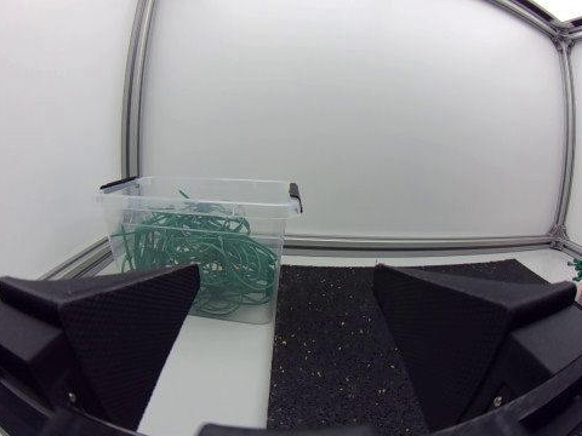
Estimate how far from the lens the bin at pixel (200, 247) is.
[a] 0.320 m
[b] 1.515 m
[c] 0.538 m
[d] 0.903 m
[a] 0.320 m
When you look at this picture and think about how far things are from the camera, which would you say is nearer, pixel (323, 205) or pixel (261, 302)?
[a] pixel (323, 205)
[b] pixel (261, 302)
[b] pixel (261, 302)
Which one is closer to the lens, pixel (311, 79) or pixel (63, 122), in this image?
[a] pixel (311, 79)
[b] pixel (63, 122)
[b] pixel (63, 122)
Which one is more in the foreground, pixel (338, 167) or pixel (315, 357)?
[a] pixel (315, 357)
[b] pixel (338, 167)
[a] pixel (315, 357)
